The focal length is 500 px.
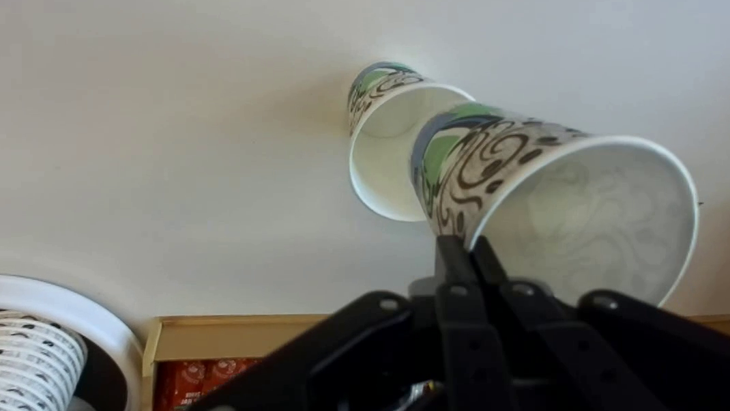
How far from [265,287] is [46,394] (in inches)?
7.03

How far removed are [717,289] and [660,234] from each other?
1.708ft

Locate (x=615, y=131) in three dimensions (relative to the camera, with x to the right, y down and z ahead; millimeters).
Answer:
(223, -66, 444)

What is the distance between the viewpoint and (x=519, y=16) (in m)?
0.377

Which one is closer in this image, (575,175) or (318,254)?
(575,175)

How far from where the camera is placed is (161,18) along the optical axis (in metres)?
0.336

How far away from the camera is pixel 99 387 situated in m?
0.448

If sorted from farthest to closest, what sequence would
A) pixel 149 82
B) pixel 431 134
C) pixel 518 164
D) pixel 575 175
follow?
pixel 149 82, pixel 431 134, pixel 575 175, pixel 518 164

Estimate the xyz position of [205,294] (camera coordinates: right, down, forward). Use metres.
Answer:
(-0.144, 0.080, 0.453)

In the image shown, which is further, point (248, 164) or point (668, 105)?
point (668, 105)

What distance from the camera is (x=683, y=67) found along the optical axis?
42.4 centimetres

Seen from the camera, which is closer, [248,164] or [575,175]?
[575,175]

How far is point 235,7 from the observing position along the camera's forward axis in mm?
341

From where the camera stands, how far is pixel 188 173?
1.289 feet

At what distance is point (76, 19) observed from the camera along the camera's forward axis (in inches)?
12.94

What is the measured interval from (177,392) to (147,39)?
0.273 meters

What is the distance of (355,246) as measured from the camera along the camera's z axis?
455mm

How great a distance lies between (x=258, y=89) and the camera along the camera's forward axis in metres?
0.371

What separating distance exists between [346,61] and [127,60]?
151mm

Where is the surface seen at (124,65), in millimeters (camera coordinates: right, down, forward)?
(-165, -96, 347)

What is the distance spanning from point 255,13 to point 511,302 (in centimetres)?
29.3

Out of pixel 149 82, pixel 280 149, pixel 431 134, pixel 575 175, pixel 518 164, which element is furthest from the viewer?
pixel 280 149

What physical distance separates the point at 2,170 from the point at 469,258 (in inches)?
14.47
